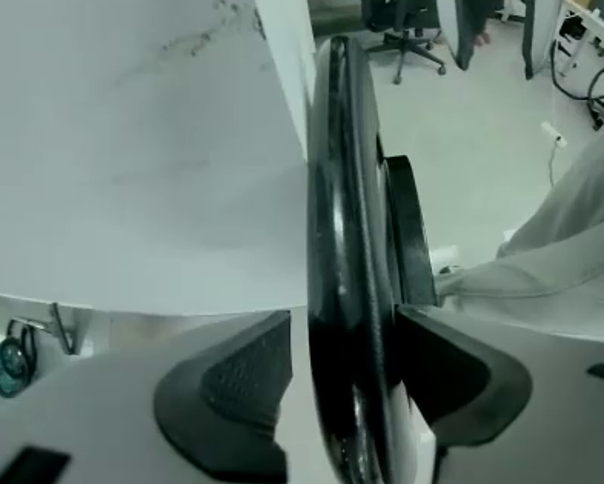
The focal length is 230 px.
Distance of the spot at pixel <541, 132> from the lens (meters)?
0.917 meters.
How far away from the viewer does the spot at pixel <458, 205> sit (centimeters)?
97.3 centimeters.
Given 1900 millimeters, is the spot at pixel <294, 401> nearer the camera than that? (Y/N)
Y.
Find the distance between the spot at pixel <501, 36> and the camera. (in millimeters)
1185 millimeters.
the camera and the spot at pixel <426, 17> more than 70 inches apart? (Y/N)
N.
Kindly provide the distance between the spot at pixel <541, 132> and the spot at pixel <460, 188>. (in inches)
33.6 inches.
